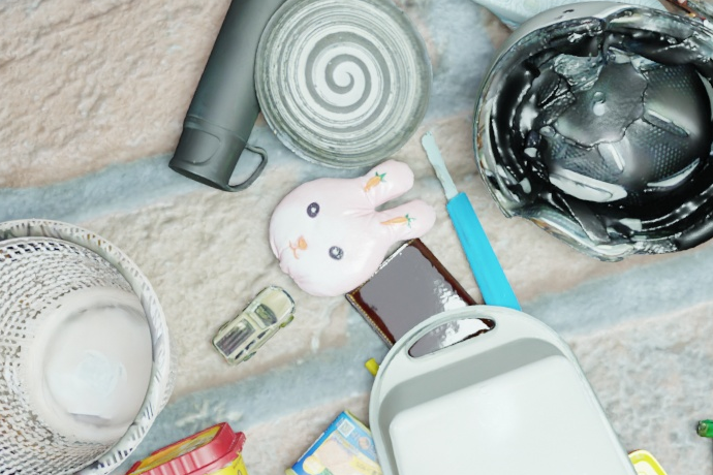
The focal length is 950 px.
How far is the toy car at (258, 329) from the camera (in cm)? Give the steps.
Endpoints: (221, 355), (289, 294)
True size: about 9.0 cm
Size in the image = sqrt((289 - 221)^2 + (355 - 294)^2) = 91 px
Depth = focal length * true size / size in the image = 950 * 9.0 / 91 = 94.0 cm
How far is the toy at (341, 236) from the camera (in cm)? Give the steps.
Endpoints: (273, 255), (413, 174)
True size: about 15.8 cm
Size in the image = sqrt((413 - 273)^2 + (255 - 174)^2) = 162 px
Depth = focal length * true size / size in the image = 950 * 15.8 / 162 = 92.7 cm
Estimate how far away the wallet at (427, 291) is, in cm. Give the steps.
Endpoints: (397, 247), (476, 335)
True size: about 11.6 cm
Size in the image = sqrt((476 - 397)^2 + (335 - 247)^2) = 118 px
Depth = focal length * true size / size in the image = 950 * 11.6 / 118 = 93.4 cm
